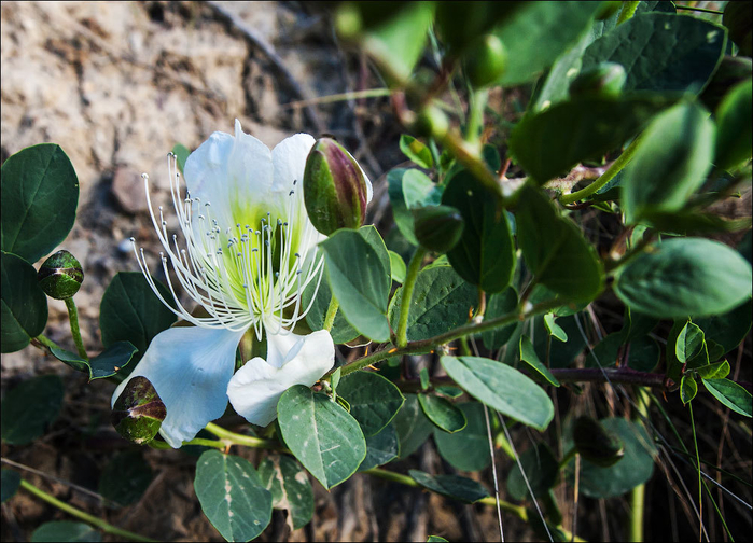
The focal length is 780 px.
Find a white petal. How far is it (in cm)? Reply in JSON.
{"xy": [189, 377], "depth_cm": 23.1}
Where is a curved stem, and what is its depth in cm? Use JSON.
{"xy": [446, 336], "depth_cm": 17.8}
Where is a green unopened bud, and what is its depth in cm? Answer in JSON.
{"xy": [334, 188], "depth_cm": 18.7}
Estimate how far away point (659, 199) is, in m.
0.135
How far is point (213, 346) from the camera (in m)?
0.241
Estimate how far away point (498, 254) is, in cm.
17.2
